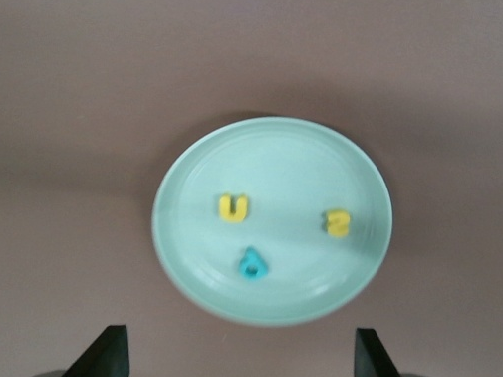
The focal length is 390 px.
pointing line of jaws within 3 cm of the green plate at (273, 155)
(Y/N)
N.

How far away from the viewer does the green plate sit (centimeters)? Tell me briefly.
31.6 cm from the camera.

